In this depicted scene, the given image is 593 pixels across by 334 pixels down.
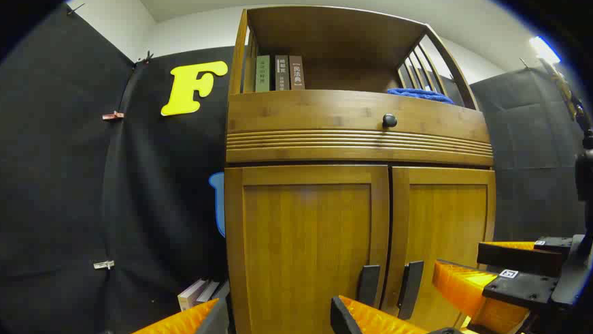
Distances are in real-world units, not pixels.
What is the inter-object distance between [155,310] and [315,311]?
2.674 ft

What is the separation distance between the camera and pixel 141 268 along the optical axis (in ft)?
2.077

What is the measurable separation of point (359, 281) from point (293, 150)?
28.1 cm

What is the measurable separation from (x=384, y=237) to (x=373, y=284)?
9.4 cm

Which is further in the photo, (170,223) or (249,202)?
(170,223)

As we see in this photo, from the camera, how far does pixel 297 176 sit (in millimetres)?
356

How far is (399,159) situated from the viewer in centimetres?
36.4

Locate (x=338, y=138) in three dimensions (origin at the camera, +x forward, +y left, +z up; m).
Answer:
(0.372, -0.073, 0.058)

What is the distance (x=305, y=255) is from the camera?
1.110 ft

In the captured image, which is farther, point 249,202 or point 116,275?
point 116,275

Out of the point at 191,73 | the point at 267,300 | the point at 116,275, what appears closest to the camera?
the point at 267,300

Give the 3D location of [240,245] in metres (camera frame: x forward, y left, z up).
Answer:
(0.334, 0.094, -0.149)

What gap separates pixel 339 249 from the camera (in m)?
0.340

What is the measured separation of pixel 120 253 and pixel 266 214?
2.563 ft

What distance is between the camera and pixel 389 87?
32.07 inches

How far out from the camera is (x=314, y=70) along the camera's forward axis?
2.638 ft

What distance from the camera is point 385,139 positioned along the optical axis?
1.219ft

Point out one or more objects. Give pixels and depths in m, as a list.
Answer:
- handles [367, 285]: 0.292 m
